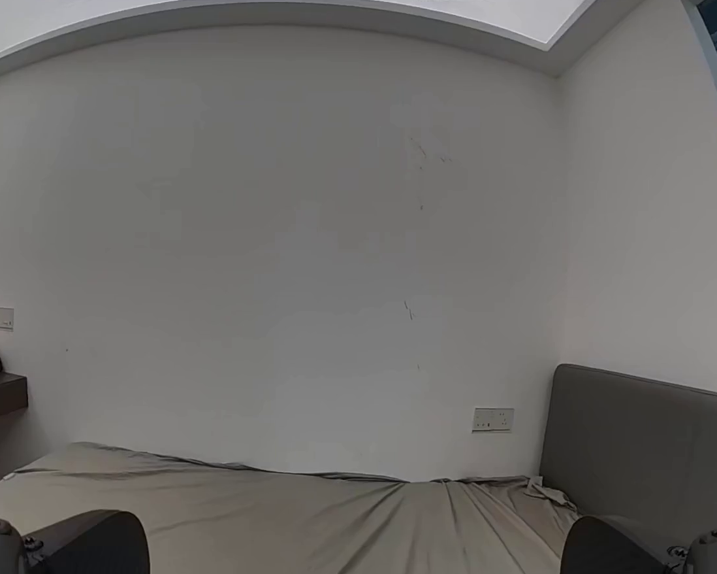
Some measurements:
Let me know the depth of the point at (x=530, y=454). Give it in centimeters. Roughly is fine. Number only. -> 137
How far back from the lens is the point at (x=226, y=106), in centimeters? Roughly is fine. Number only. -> 138
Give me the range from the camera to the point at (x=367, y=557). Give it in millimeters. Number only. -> 774
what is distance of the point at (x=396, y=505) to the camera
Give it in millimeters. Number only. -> 1094
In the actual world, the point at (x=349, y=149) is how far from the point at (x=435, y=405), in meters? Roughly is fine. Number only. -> 1.04
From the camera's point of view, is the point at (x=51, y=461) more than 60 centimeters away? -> yep
